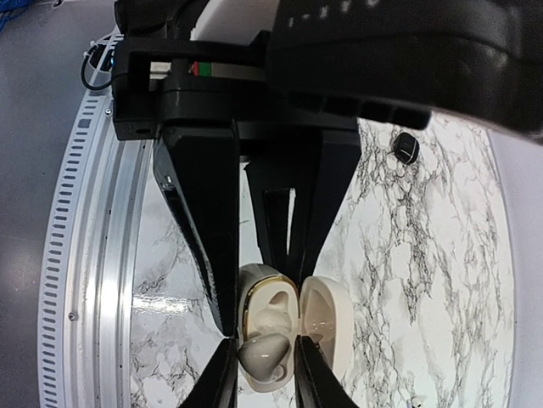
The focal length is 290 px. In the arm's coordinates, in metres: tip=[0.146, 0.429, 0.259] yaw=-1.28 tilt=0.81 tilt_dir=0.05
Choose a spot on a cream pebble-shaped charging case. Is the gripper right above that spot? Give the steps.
Cream pebble-shaped charging case: at (276, 314)
Spot straight below the gripper: (267, 350)
Error right in the image: about 0.005 m
Error up in the image: about 0.013 m
Image right, in the arm's axes = (cos(yaw), sin(yaw)) = (cos(-1.28), sin(-1.28)) = (0.287, -0.958)
Image up, in the arm's axes = (-sin(yaw), cos(yaw)) = (0.958, 0.287)
Move = error right * image right + error up * image up = 0.005 * (0.287, -0.958) + 0.013 * (0.958, 0.287) = (0.014, -0.001) m
Target = tip + move = (0.146, 0.429) + (0.014, -0.001) = (0.160, 0.428) m
Distance to move = sqrt(0.014^2 + (-0.001)^2) = 0.014 m
Lined up (within 0.02 m)? 0.014 < 0.02, so yes
